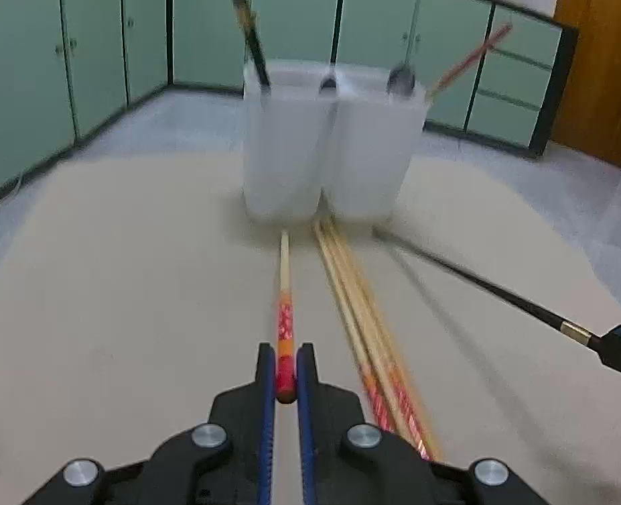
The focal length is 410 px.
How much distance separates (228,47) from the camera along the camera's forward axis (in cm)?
199.9

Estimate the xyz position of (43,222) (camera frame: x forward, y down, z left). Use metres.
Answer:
(0.327, -0.029, 0.250)

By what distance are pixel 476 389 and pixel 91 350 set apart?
253 millimetres

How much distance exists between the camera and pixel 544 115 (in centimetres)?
180.1

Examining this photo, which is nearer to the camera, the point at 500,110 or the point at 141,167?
the point at 141,167

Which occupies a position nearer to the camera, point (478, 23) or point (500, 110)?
point (478, 23)

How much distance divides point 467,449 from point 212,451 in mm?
196

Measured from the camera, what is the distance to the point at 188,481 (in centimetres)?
6.2

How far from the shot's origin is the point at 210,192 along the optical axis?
39.0cm

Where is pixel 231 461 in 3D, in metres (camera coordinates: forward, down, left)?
(0.072, 0.041, 0.015)

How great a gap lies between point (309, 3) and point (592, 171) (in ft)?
6.29

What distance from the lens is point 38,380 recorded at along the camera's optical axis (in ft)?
0.68

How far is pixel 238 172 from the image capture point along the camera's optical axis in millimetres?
427

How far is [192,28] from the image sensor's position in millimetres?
1960

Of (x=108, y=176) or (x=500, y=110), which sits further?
(x=500, y=110)

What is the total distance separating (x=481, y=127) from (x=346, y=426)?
7.127ft

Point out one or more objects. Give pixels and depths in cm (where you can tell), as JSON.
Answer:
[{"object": "worktop", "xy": [68, 328], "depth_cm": 24.3}, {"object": "red-ended wooden chopstick", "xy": [284, 334]}]

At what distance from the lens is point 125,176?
40.2 cm
